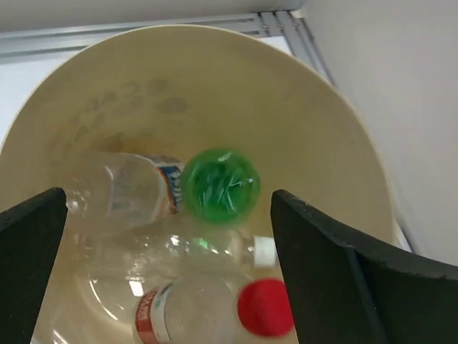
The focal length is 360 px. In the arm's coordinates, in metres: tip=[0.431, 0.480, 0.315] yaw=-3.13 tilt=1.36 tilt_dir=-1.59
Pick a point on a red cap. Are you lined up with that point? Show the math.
Red cap: pixel (265, 314)
Going straight down, the gripper lands at: (135, 282)
Gap right in the picture ≈ 0.073 m
Gap up in the picture ≈ -0.039 m
Picture right, in the arm's axes = (cos(yaw), sin(yaw)) = (cos(-3.13), sin(-3.13)) = (-1.000, -0.012)
Picture up, in the arm's axes = (-sin(yaw), cos(yaw)) = (0.012, -1.000)
Move = gap right × picture right + gap up × picture up = 0.073 × (-1.000, -0.012) + (-0.039) × (0.012, -1.000) = (-0.073, 0.038) m
Goal = tip + move = (0.431, 0.480) + (-0.073, 0.038) = (0.358, 0.518) m
Length of the move = √((-0.073)² + 0.038²) = 0.082 m
Lined up (within 0.02 m)? 0.082 ≥ 0.02, so no
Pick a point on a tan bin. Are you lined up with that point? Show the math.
Tan bin: pixel (175, 90)
Going straight down, the gripper lands at: (135, 282)
Gap right in the picture ≈ 0.017 m
Gap up in the picture ≈ 0.133 m
Picture right, in the arm's axes = (cos(yaw), sin(yaw)) = (cos(-3.13), sin(-3.13)) = (-1.000, -0.012)
Picture up, in the arm's axes = (-sin(yaw), cos(yaw)) = (0.012, -1.000)
Move = gap right × picture right + gap up × picture up = 0.017 × (-1.000, -0.012) + 0.133 × (0.012, -1.000) = (-0.015, -0.133) m
Goal = tip + move = (0.431, 0.480) + (-0.015, -0.133) = (0.416, 0.347) m
Length of the move = √((-0.015)² + (-0.133)²) = 0.134 m
Lined up (within 0.02 m)? 0.134 ≥ 0.02, so no
